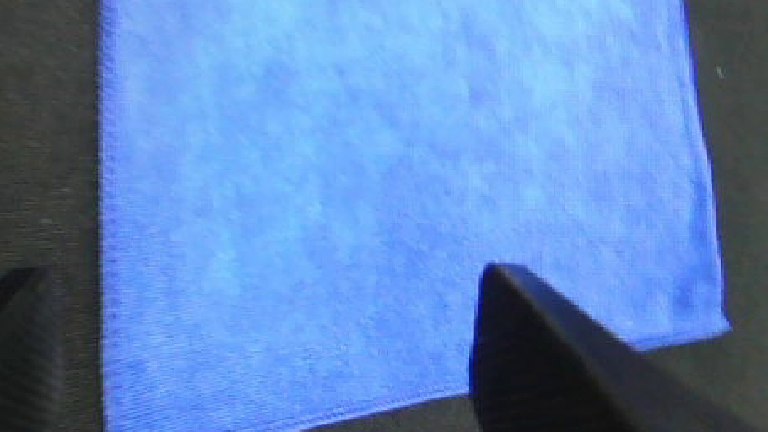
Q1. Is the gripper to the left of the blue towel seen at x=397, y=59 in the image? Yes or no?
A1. yes

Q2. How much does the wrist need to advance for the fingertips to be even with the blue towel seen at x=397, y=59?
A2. The fingertips would draw even with the blue towel seen at x=397, y=59 after a forward move of 22 cm.

